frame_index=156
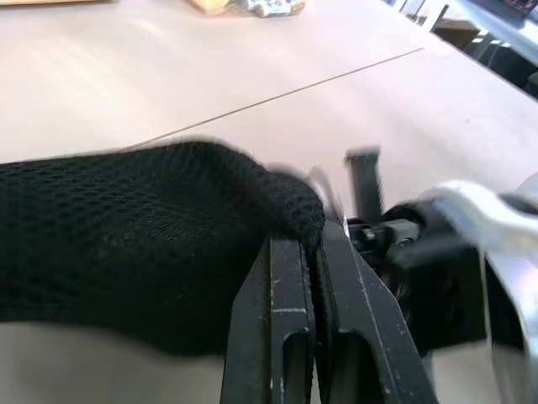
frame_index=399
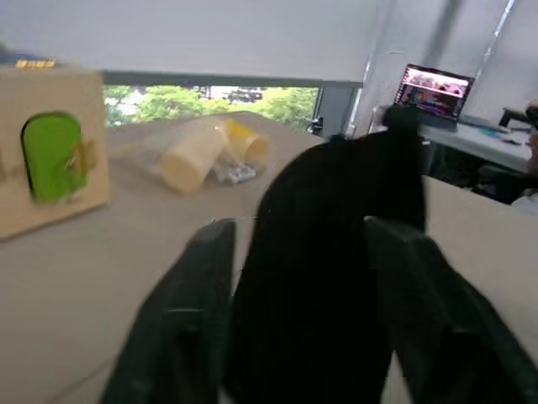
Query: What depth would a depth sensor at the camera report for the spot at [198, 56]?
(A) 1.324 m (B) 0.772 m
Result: (B)
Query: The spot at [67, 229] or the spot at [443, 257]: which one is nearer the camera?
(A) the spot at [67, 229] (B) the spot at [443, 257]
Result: (B)
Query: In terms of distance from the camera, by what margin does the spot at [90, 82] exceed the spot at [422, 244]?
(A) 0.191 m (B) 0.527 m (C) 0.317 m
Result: (A)
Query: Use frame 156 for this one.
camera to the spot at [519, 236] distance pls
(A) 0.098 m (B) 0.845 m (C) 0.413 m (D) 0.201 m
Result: (A)
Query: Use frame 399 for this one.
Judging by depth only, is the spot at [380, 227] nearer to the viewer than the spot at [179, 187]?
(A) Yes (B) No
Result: (A)
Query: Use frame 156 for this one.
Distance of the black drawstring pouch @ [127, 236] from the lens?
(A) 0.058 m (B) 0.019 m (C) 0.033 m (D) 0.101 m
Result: (D)
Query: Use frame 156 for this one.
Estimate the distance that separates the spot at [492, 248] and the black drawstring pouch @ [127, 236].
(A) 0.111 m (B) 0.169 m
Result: (A)
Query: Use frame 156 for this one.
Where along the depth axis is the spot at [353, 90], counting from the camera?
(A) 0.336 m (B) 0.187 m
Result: (A)
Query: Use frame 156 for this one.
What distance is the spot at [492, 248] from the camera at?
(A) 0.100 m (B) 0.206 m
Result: (A)
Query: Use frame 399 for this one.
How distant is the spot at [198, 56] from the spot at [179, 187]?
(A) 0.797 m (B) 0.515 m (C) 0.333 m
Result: (B)
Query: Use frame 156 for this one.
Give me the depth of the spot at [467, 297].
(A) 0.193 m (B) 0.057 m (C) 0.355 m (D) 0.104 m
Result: (D)
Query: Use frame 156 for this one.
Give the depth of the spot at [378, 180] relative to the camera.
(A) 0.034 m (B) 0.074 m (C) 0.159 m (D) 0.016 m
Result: (C)
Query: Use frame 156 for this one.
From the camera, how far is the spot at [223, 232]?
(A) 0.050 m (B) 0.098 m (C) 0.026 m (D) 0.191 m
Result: (B)
